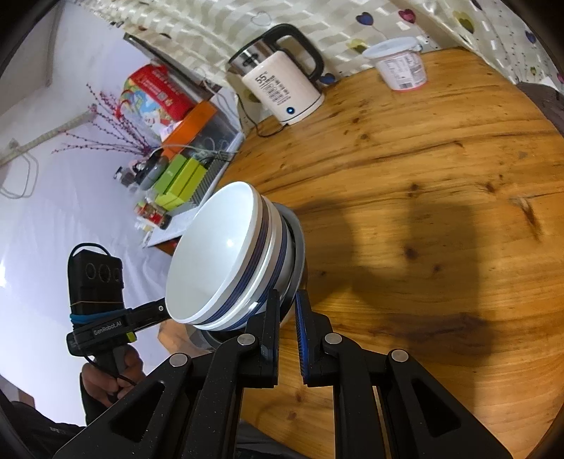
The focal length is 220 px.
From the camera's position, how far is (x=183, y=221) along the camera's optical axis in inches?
27.04

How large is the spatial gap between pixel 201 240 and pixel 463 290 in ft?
0.746

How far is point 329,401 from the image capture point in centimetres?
14.9

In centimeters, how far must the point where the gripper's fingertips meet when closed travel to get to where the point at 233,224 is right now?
7.6

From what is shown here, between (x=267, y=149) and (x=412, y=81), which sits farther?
(x=267, y=149)

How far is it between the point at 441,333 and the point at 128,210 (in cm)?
137.2

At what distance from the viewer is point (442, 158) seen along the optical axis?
0.607 feet

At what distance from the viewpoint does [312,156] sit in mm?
358

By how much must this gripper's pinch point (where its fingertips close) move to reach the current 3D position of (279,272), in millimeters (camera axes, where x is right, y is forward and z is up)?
(-3, -3, 18)

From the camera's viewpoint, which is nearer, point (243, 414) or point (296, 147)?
point (243, 414)

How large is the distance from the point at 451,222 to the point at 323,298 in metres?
0.149

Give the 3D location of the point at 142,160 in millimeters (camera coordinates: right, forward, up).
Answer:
(-719, 903, 410)

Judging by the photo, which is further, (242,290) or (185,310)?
(185,310)

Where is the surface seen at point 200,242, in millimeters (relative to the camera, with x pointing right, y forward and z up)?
(-72, 183, -2)

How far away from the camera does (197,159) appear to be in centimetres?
71.2

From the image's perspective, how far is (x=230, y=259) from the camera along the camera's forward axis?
0.176m

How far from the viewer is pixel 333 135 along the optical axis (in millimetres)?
349

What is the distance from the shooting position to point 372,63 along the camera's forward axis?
1.349 feet

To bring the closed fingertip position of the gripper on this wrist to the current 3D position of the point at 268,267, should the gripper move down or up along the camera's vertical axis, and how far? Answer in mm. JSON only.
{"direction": "up", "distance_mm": 21}

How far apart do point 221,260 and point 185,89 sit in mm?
881

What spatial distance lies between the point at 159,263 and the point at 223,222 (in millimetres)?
1212

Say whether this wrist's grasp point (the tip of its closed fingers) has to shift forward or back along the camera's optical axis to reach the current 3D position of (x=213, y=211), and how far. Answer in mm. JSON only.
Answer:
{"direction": "forward", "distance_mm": 49}

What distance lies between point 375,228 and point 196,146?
2.396 feet

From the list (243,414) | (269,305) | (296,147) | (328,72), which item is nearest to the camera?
(269,305)

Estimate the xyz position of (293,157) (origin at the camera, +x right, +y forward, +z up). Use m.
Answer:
(0.023, 0.399, 0.160)

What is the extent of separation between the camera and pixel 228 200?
16.7 centimetres

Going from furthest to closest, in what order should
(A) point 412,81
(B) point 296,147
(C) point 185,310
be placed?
(B) point 296,147, (A) point 412,81, (C) point 185,310
